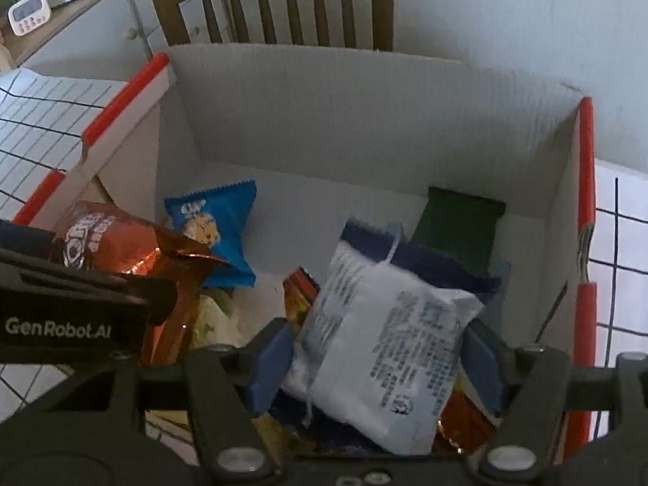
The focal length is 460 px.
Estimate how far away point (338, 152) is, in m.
0.316
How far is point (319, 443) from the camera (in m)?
0.127
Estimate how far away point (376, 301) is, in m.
0.136
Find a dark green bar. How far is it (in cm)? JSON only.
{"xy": [463, 225], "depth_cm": 28.7}
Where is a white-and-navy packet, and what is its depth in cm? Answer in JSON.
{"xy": [388, 344], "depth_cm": 13.1}
